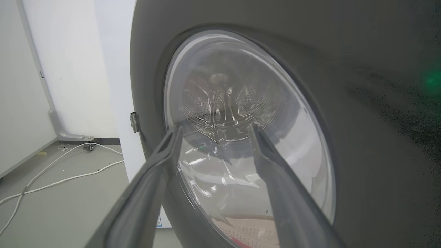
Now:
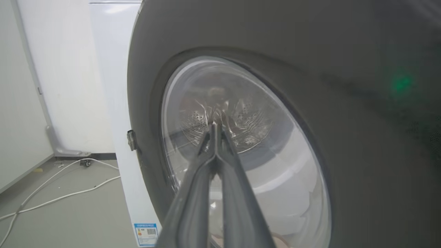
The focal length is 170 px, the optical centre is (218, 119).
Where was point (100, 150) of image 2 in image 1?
[103, 134]
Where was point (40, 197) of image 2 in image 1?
[45, 179]
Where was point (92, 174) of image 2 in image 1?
[95, 158]
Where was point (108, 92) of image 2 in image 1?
[111, 74]
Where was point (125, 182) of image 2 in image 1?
[128, 164]
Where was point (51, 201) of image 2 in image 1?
[55, 183]
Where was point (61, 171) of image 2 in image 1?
[65, 155]
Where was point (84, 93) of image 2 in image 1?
[86, 77]
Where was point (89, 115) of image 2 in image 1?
[91, 100]
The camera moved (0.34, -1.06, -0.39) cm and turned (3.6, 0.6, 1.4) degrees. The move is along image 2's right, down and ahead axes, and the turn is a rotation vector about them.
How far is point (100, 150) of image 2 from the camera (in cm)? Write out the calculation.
In image 1: (103, 134)
Lens distortion: small
Without the rotation = (103, 134) rotated by (-3.6, -0.6, -1.4) degrees = (100, 148)
Shift in y = 148 - 150 = -2 px, too small to triangulate
Depth ≈ 108.0 cm
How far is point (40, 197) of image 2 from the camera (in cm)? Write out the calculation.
In image 1: (45, 179)
Lens distortion: too large to triangulate
Depth ≈ 80.3 cm
